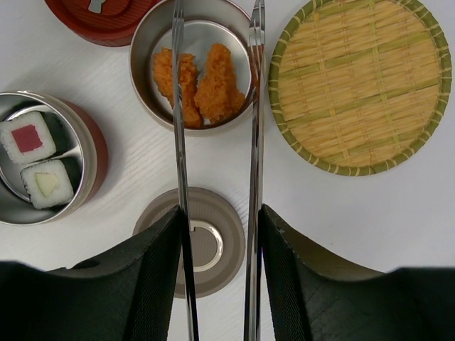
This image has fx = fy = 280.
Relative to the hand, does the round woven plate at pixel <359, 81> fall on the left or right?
Right
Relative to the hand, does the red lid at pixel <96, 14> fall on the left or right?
Left
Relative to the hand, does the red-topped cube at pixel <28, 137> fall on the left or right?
Left
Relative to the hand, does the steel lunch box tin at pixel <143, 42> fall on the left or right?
Left
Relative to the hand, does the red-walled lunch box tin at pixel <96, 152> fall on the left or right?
Left
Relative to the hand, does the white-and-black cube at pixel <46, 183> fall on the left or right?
Left
